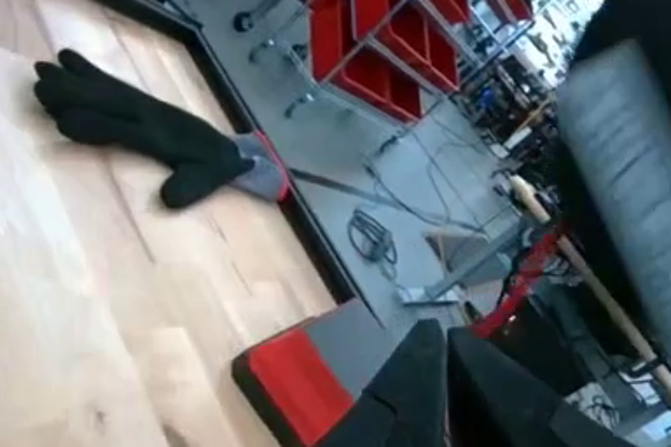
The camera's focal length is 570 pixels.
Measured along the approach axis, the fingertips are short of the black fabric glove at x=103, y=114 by twelve inches.
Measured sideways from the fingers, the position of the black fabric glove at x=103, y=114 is eight inches left.
